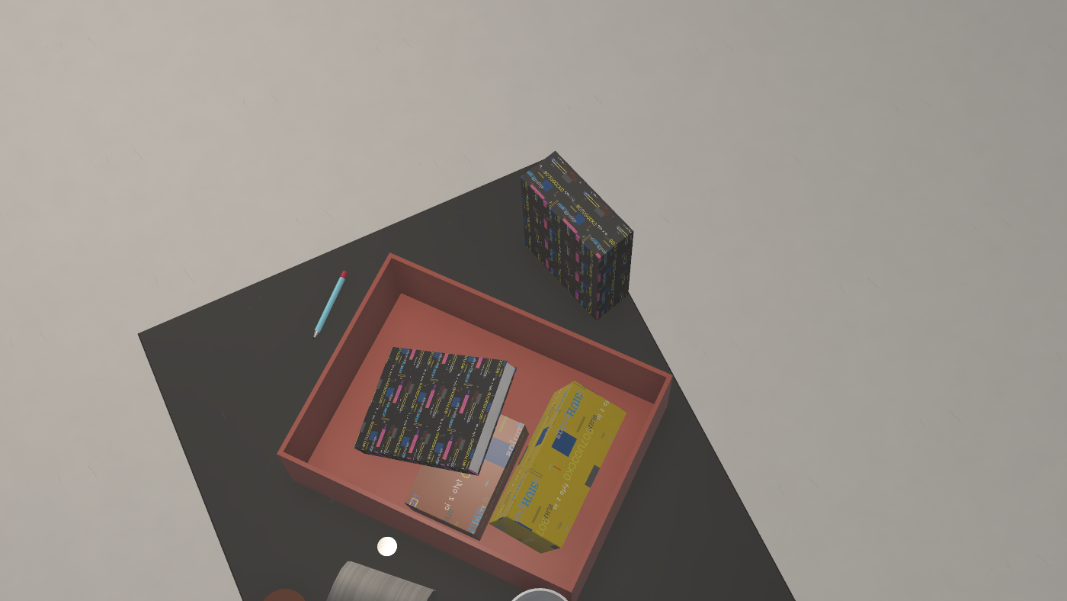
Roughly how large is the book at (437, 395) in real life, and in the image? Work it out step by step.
Actual size ≈ 14.6 cm
Edges: (424, 464), (446, 353)
Size in pixels = √((446 - 424)² + (464 - 353)²) = 113 px
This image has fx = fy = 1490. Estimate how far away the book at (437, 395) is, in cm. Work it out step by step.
Depth = focal length · actual size / size in pixels = 1490 · 14.6 / 113 = 192.5 cm
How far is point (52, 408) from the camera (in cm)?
297.4
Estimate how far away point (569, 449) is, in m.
1.79
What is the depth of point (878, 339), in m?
2.99
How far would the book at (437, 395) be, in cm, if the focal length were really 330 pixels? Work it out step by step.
Depth = focal length · actual size / size in pixels = 330 · 14.6 / 113 = 42.6 cm
